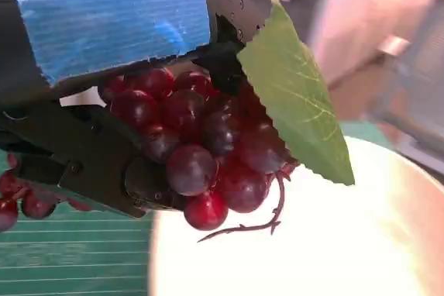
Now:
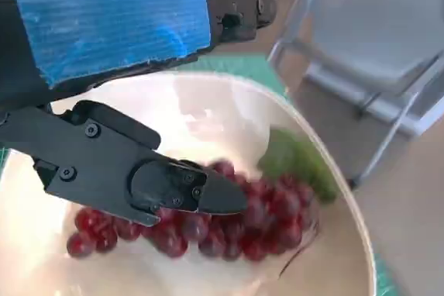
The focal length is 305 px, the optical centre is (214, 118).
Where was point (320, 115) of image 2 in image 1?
hidden
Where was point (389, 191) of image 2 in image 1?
out of view
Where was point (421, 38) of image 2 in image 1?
out of view
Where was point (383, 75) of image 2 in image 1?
out of view
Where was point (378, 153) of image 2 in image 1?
out of view
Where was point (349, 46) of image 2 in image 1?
out of view
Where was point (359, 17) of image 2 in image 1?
out of view
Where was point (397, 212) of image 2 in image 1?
out of view
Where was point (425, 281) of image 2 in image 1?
out of view
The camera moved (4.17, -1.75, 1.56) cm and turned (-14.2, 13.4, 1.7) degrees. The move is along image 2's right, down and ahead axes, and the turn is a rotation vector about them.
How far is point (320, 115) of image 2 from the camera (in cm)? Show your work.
Same point in image 1: hidden, so can't triangulate
Depth ~ 168.0 cm
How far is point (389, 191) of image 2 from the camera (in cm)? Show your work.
Same point in image 1: out of view, so can't triangulate
Depth ~ 140.4 cm
